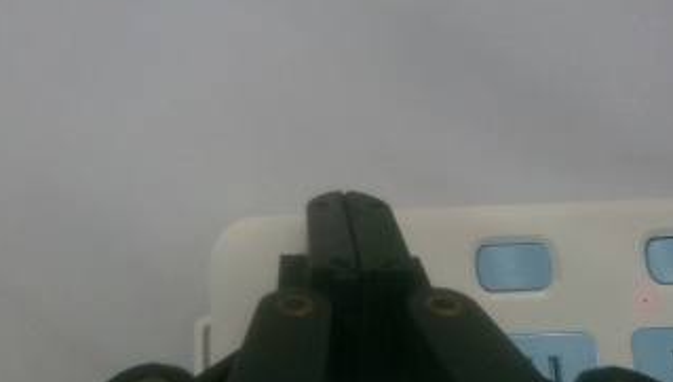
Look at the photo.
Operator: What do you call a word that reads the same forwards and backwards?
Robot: A palindrome
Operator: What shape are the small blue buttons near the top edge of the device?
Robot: Rounded rectangles
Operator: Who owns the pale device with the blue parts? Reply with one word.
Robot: Unknown
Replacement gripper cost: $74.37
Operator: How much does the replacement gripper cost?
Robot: $74.37
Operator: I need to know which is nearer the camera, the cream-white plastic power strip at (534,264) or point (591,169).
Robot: the cream-white plastic power strip at (534,264)
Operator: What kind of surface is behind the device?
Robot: It is a plain, smooth-looking grey surface.
